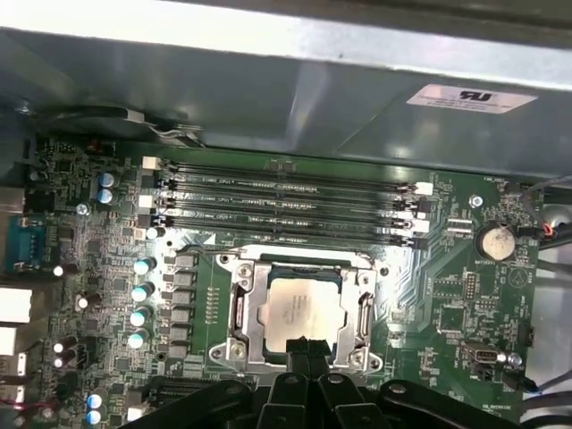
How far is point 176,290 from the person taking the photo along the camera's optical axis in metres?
0.204

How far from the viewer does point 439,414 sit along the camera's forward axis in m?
0.097

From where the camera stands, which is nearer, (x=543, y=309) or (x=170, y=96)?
(x=170, y=96)

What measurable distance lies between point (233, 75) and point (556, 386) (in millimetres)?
238

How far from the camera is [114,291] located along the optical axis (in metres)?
0.206

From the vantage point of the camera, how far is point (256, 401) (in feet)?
0.352

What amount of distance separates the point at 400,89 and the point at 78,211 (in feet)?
0.612

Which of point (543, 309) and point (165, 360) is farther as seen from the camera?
point (543, 309)

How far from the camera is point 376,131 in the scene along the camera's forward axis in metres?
0.147

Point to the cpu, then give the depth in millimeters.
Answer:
(299,309), 204 millimeters

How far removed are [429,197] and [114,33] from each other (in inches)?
7.06

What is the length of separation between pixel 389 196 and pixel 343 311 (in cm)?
7.3

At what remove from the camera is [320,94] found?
109mm

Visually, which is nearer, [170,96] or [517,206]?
[170,96]

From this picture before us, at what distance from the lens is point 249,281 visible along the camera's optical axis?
0.206 metres

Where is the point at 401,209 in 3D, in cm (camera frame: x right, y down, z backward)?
(6.8, -0.5, -20.8)

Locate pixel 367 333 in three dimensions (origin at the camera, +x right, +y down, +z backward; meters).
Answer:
(0.048, 0.068, -0.208)

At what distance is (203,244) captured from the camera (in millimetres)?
208
